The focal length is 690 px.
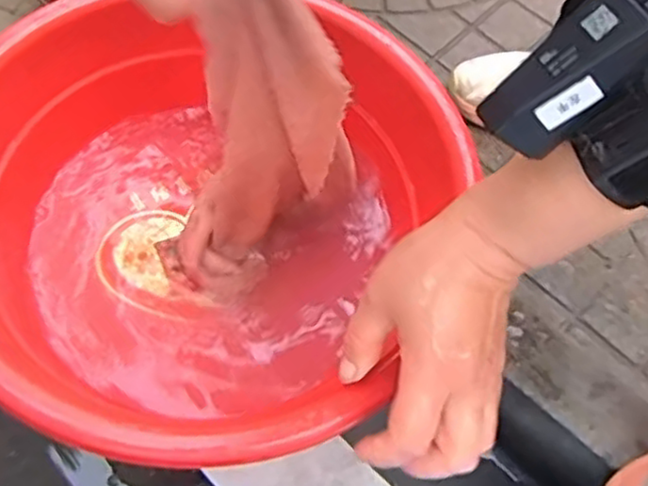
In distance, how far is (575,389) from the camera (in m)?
0.521

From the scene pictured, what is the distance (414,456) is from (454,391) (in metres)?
0.036

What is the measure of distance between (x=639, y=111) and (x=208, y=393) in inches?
12.07

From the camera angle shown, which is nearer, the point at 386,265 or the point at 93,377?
the point at 386,265

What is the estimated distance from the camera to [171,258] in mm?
514

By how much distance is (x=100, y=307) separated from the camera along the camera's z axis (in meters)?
0.486

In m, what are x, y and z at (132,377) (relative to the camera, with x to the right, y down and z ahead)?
(-0.130, 0.090, 0.462)

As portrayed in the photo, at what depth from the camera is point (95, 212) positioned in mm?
524

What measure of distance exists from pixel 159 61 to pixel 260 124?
0.200 metres

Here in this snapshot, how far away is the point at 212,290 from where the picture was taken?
49.3 centimetres

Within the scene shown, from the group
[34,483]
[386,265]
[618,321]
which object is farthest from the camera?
[618,321]

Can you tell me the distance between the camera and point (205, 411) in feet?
1.470

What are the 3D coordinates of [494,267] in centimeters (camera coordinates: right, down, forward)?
(8.1, 1.1, 33.5)

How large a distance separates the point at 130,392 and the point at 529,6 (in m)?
0.737

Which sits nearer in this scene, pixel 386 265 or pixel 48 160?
pixel 386 265

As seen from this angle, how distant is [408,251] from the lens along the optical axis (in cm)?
34.2

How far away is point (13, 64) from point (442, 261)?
0.318 m

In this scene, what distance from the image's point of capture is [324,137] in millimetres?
387

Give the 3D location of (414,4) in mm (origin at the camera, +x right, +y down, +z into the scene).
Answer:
(120, -317, 907)

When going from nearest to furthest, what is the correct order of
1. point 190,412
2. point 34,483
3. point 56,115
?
point 190,412
point 56,115
point 34,483

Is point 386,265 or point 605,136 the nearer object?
point 605,136

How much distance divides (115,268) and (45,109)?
0.128 m

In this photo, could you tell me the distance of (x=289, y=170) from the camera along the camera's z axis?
1.382ft
